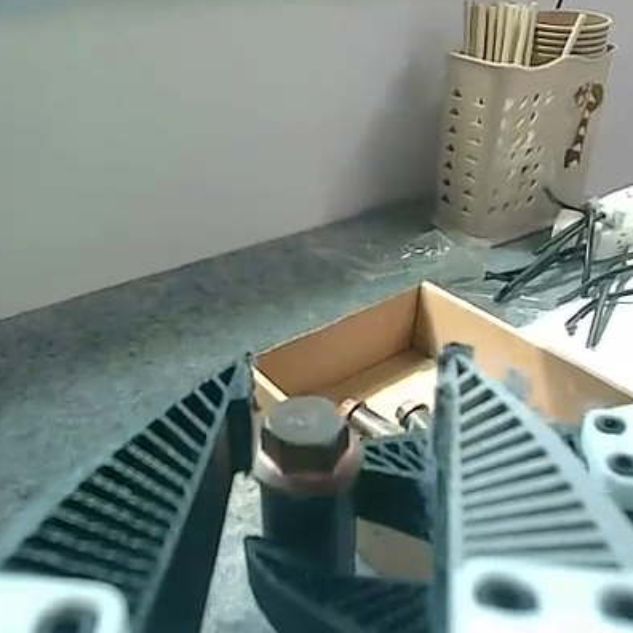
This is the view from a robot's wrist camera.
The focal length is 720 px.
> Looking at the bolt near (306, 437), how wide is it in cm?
1.6
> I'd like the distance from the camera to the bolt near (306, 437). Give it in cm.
12.6
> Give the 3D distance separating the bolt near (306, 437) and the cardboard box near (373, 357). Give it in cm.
34.8
